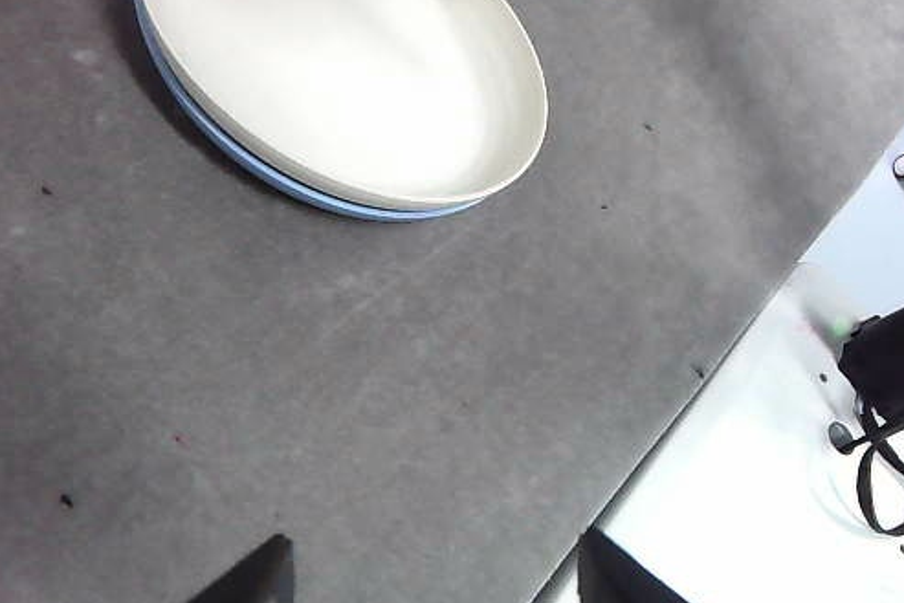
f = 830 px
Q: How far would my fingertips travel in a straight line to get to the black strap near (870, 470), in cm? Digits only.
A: 44.2
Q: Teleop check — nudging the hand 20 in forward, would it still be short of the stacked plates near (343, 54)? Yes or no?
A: no
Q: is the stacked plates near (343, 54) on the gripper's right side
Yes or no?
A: no
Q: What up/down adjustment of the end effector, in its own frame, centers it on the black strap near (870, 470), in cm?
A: down by 16.1
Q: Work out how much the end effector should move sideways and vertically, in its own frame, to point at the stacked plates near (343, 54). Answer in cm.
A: left by 4.9 and up by 6.7
